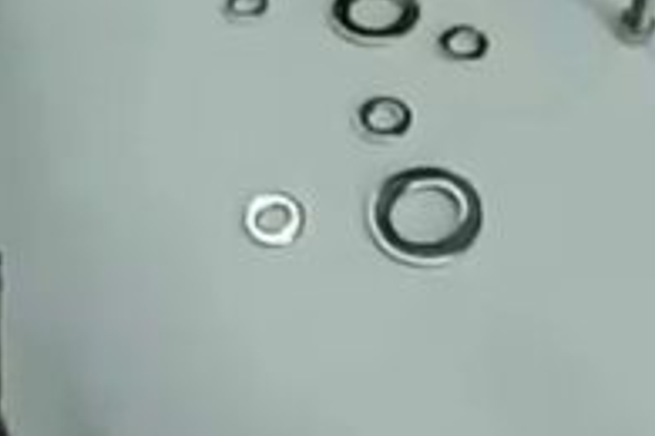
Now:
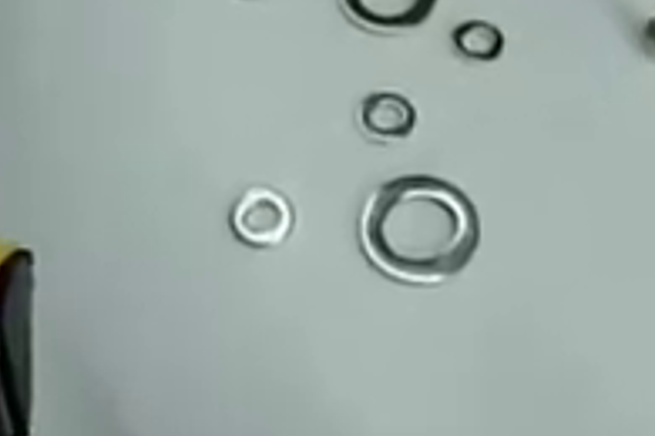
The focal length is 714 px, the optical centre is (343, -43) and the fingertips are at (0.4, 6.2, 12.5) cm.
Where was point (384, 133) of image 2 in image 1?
[383, 133]
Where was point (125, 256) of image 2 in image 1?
[143, 263]
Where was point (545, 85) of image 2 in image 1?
[530, 79]
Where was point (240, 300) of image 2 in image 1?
[256, 297]
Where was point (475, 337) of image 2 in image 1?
[484, 313]
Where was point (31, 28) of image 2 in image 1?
[36, 63]
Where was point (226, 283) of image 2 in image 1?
[242, 282]
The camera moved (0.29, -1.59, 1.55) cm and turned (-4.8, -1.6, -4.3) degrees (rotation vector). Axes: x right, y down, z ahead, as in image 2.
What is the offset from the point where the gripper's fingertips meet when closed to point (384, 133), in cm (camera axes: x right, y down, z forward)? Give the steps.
In image 1: (383, 133)
Lens distortion: small
Without the rotation = (383, 133) rotated by (4.8, 1.6, 4.3) degrees = (391, 74)
Disparity in y = 74 - 133 = -59 px
Pixels from centre = 74 - (-43) = 117 px
Depth = (focal length × move down - pixels from centre × move ahead) / disparity = (714 × (-1.59) - 117 × 1.55) / (-59) = (-1135.26 - 181.35) / (-59) = -1316.61 / (-59) = 22.3 cm
Right of the camera ≈ 1.3 cm
Down from the camera ≈ 5.7 cm
From the fingertips = (right, down, depth) - fingertips = (1.3, 5.7, 22.3) - (0.4, 6.2, 12.5) = (0.9, -0.5, 9.8) cm
Would closing now pinch that exact spot? no
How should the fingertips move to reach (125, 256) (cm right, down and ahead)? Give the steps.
In image 1: (143, 263)
Lens distortion: significant, but it mostly cancels in the depth
Without the rotation = (143, 263) rotated by (4.8, 1.6, 4.3) degrees = (151, 178)
Disparity in y = 178 - 256 = -78 px
Pixels from centre = 178 - (-43) = 221 px
Depth = (focal length × move down - pixels from centre × move ahead) / disparity = (714 × (-1.59) - 221 × 1.55) / (-78) = (-1135.26 - 342.55) / (-78) = -1477.81 / (-78) = 18.9 cm
Right of the camera ≈ -6.4 cm
Down from the camera ≈ 8.8 cm
From the fingertips = (right, down, depth) - fingertips = (-6.4, 8.8, 18.9) - (0.4, 6.2, 12.5) = (-6.8, 2.6, 6.4) cm
Would closing now pinch that exact spot? no
